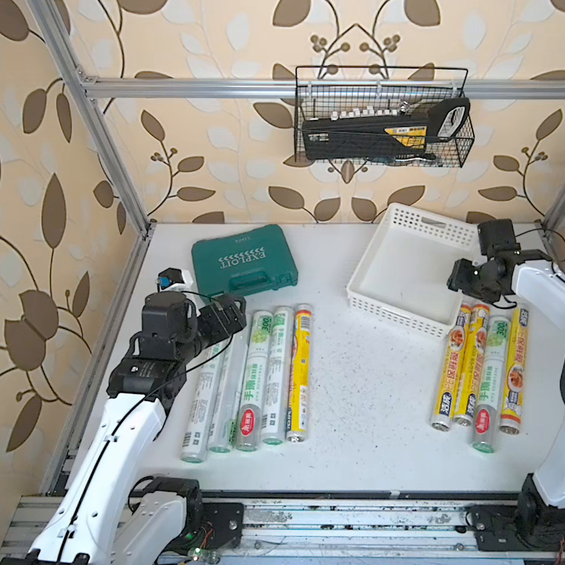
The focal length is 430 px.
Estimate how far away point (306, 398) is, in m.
0.885
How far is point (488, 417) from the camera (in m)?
0.833
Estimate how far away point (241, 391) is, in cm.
88.1
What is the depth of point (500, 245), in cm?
77.2
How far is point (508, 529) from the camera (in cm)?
74.6
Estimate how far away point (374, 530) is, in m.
0.767
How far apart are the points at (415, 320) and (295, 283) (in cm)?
31.3
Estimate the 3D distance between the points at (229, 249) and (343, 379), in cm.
44.5
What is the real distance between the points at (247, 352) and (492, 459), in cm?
53.9
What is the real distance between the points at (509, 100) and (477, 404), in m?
0.674
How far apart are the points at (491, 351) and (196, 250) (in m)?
0.758
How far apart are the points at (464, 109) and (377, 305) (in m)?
0.451
